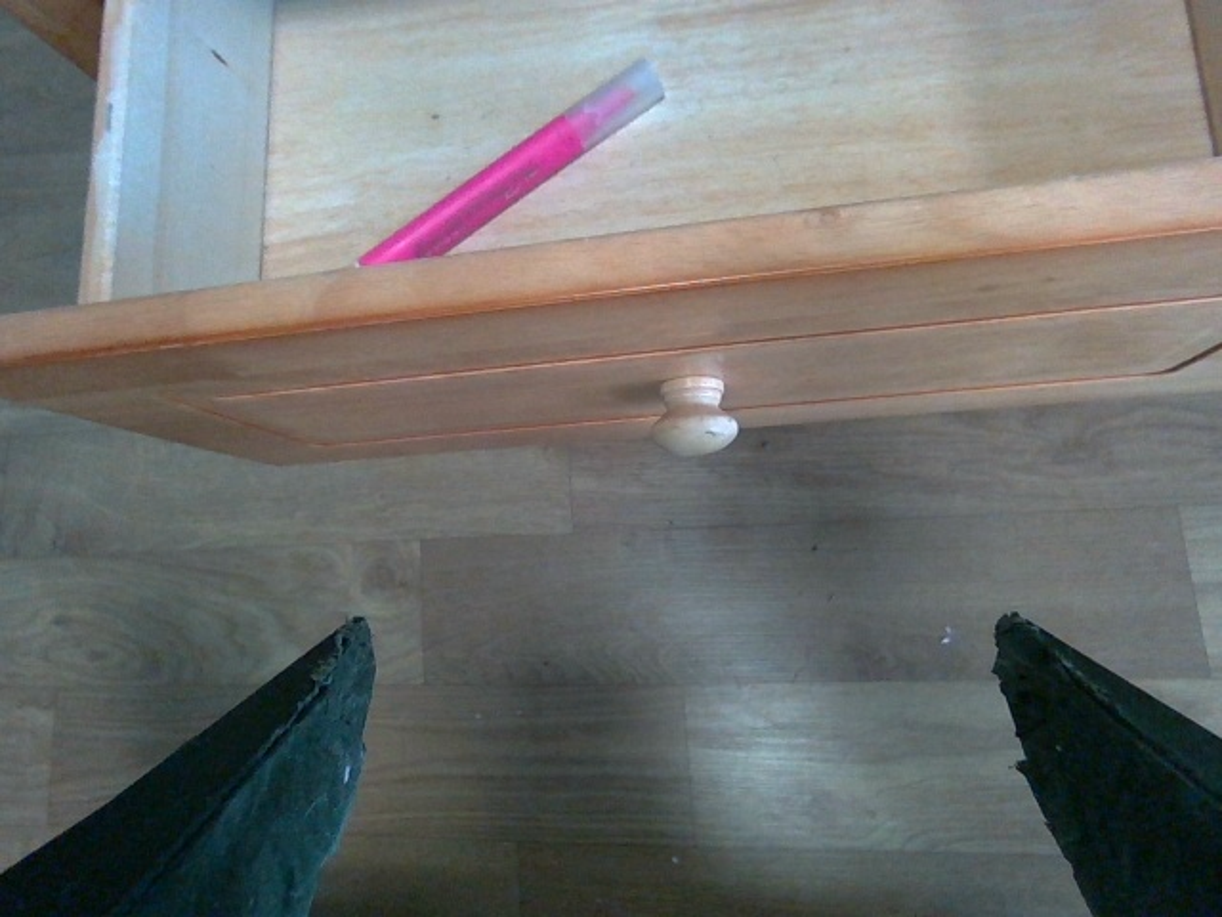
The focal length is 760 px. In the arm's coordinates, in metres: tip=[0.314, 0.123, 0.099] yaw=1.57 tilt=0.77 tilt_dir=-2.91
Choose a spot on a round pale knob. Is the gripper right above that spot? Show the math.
Round pale knob: pixel (694, 415)
Where the gripper would land: (760, 640)
Offset right in the image ≈ -0.007 m
Offset up in the image ≈ 0.061 m
Image right, in the arm's axes = (cos(yaw), sin(yaw)) = (cos(1.57), sin(1.57)) = (0.001, 1.000)
Image up, in the arm's axes = (-sin(yaw), cos(yaw)) = (-1.000, 0.001)
Move = offset right × image right + offset up × image up = -0.007 × (0.001, 1.000) + 0.061 × (-1.000, 0.001) = (-0.061, -0.007) m
Target = tip + move = (0.314, 0.123) + (-0.061, -0.007) = (0.253, 0.116) m
Length of the move = √((-0.061)² + (-0.007)²) = 0.061 m
Lined up (within 0.02 m)? 0.061 ≥ 0.02, so no
